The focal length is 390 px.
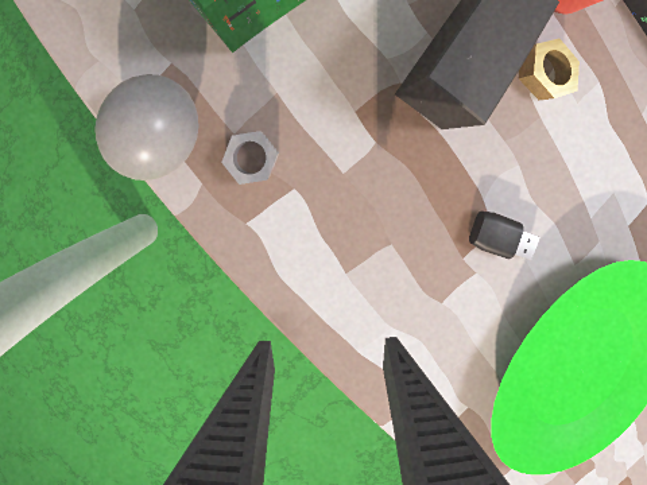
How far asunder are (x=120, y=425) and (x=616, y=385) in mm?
1464

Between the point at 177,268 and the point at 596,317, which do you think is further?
the point at 177,268

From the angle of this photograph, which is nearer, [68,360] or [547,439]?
[547,439]

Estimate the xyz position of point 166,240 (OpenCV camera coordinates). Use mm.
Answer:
(-441, -6, 1040)

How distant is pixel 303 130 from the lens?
155 millimetres

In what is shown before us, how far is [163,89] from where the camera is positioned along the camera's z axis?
118 millimetres

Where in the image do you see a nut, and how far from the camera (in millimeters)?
[232,158], 146 millimeters

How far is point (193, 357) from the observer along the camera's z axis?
3.703 feet

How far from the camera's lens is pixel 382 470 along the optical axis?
50.71 inches

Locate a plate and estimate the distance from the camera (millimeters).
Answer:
(585, 369), 191 millimeters

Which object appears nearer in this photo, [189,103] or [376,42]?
[189,103]

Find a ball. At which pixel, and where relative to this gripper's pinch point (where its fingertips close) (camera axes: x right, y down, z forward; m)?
[147,127], offset (-0.059, -0.077, -0.021)

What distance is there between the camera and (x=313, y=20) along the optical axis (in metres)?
0.145

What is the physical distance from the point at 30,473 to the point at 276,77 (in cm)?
207.3

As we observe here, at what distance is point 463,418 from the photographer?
19.5 cm

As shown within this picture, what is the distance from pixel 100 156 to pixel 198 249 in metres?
0.397

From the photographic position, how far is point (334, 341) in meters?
0.178

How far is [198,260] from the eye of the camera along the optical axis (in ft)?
3.477

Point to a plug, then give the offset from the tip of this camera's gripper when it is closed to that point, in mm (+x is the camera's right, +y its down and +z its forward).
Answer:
(502, 236), offset (77, -43, 25)

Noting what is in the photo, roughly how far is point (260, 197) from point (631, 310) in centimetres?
21.9

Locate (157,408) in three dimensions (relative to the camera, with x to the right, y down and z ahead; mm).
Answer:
(-568, 563, 1168)

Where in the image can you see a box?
[473,59]
